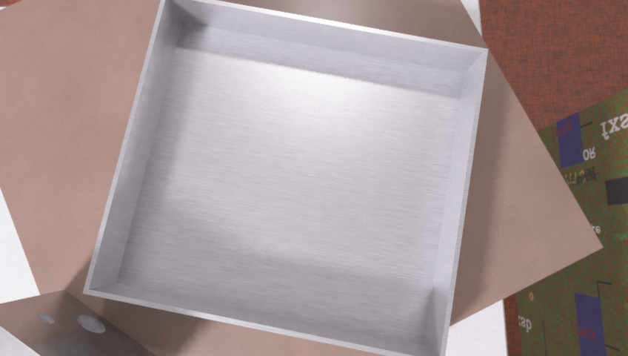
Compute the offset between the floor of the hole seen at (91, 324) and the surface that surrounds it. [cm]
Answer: 0.8 centimetres
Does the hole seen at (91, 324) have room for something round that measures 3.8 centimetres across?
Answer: Nope
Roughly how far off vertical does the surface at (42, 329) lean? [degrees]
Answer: 0°
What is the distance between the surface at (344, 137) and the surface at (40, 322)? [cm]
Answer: 25.6 centimetres
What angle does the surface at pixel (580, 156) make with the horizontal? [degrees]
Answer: 90°
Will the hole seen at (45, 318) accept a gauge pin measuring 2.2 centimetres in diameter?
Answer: Nope
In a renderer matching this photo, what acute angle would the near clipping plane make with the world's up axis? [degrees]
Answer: 82°
